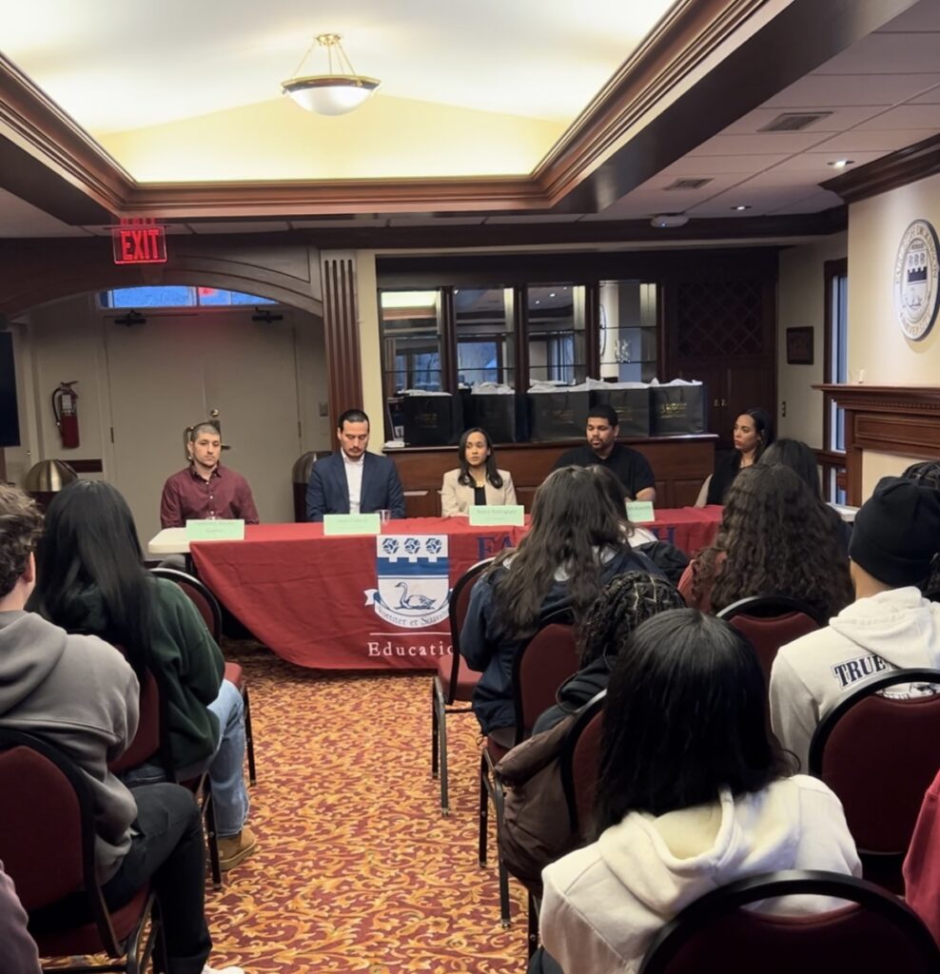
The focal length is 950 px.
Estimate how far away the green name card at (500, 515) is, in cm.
435.5
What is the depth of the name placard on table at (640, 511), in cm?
436.7
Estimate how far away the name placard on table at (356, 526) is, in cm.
434.0
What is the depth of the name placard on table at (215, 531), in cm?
423.8
